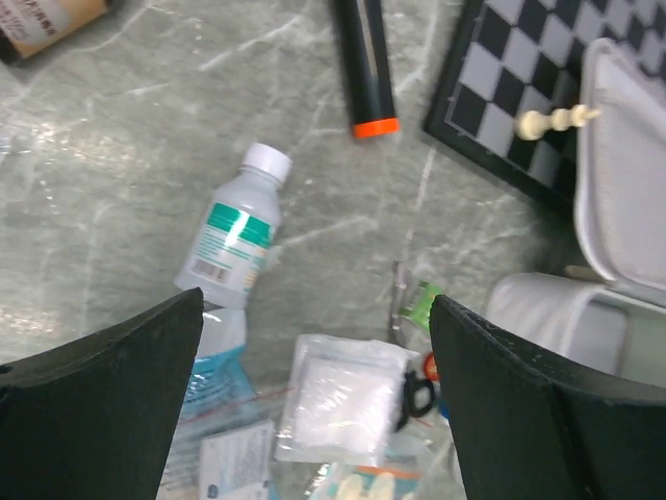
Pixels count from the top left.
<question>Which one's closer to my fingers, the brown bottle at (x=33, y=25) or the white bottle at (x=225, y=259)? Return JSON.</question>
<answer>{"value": "white bottle"}</answer>
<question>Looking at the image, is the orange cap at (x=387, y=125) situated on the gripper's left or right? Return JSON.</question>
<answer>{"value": "right"}</answer>
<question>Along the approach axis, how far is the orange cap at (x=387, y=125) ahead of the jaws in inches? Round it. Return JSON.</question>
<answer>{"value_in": 7}</answer>
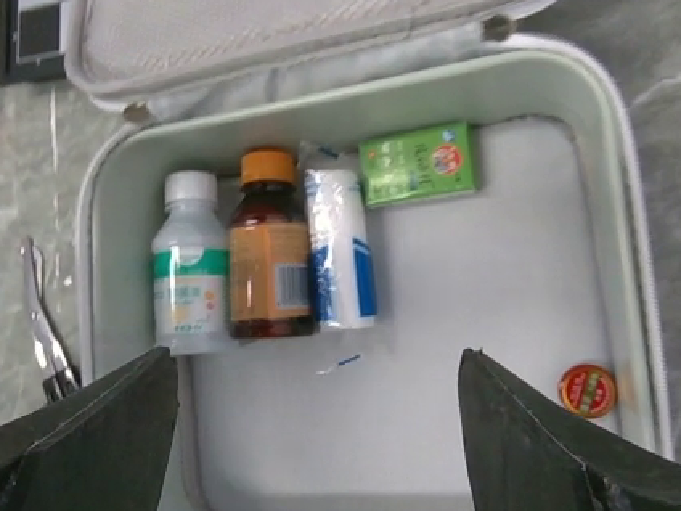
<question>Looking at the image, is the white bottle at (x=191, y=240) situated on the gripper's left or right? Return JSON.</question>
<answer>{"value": "left"}</answer>
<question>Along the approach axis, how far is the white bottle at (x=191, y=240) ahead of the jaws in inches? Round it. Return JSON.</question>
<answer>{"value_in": 6}</answer>
